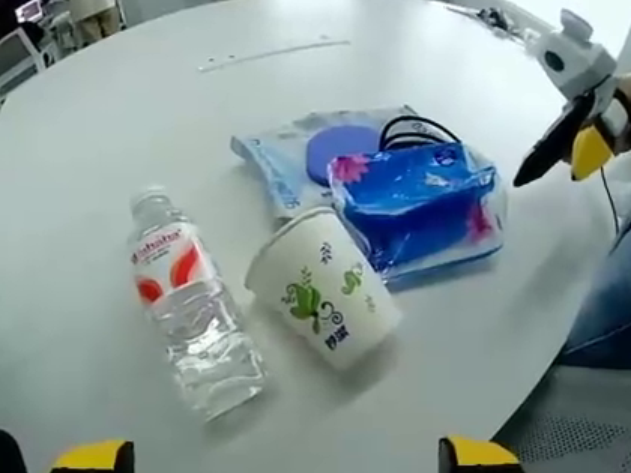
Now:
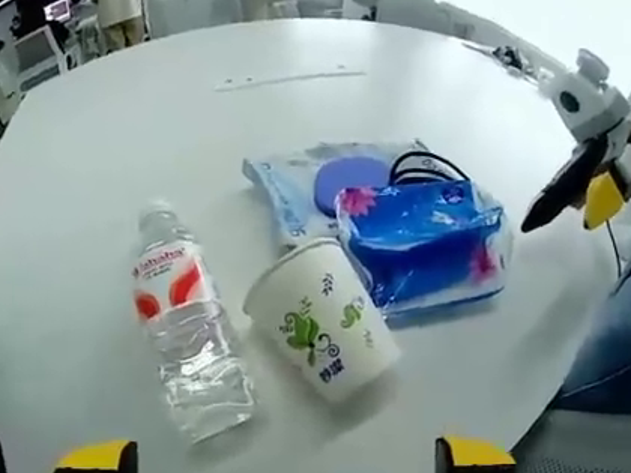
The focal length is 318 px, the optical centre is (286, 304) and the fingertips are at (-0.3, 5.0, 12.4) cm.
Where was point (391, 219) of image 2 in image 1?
[385, 185]
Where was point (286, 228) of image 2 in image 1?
[280, 201]
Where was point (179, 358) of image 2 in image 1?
[185, 338]
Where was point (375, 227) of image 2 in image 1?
[370, 194]
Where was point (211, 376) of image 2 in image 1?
[218, 353]
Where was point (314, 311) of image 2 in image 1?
[315, 280]
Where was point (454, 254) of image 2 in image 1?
[450, 215]
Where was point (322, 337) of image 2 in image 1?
[324, 305]
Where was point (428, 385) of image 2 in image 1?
[432, 346]
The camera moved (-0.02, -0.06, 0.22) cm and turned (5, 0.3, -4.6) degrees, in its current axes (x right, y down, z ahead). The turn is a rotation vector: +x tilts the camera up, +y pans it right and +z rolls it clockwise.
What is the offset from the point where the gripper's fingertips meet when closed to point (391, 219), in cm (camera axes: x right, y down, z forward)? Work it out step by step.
In image 1: (385, 185)
Lens distortion: too large to triangulate
Depth: about 23.8 cm
Right of the camera: about 8.3 cm
Down from the camera: about -6.7 cm
From the fingertips = (right, down, depth) - fingertips = (8.3, -6.7, 23.8) - (-0.3, 5.0, 12.4) = (8.6, -11.7, 11.4) cm
Is that point where the fingertips would close? no
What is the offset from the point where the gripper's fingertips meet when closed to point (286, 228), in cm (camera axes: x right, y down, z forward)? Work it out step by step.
In image 1: (280, 201)
Lens distortion: small
With the camera's turn undone = (280, 201) rotated by (-5, -0.3, 4.6) degrees = (285, 231)
Parallax in y = 231 - 228 = 3 px, too small to triangulate
Depth: about 24.7 cm
Right of the camera = (x - centre x) * depth / focal length = (286 - 286) * 24.7 / 318 = 0.0 cm
Down from the camera = (y - centre y) * depth / focal length = (228 - 304) * 24.7 / 318 = -5.9 cm
From the fingertips = (right, down, depth) - fingertips = (0.0, -5.9, 24.7) - (-0.3, 5.0, 12.4) = (0.3, -10.9, 12.3) cm
Is that point where the fingertips would close? no
